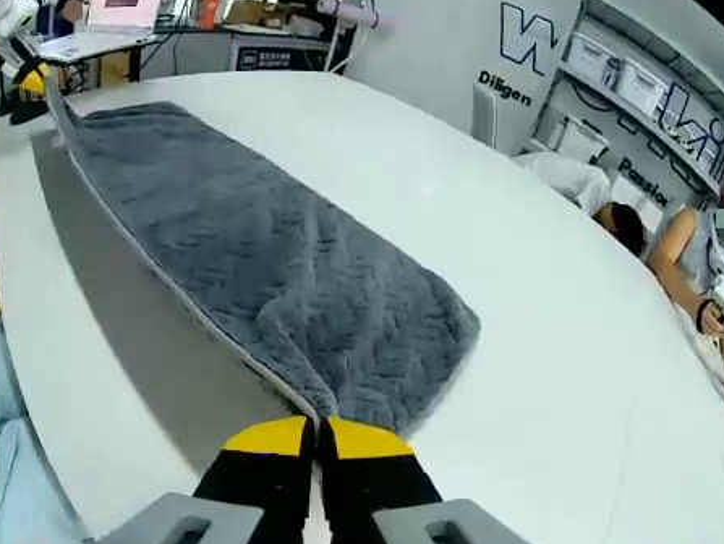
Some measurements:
How far from the camera would you say the surface at <217, 379> is? Tell me briefly. Roughly 0.219 m from the viewpoint.
Straight-line distance, the surface at <166, 78> to the surface at <130, 486>? Tell me briefly. approx 0.929 m
Which has the lower depth value, the surface at <305, 287> or the surface at <195, 62>? Tell me briefly. the surface at <305, 287>
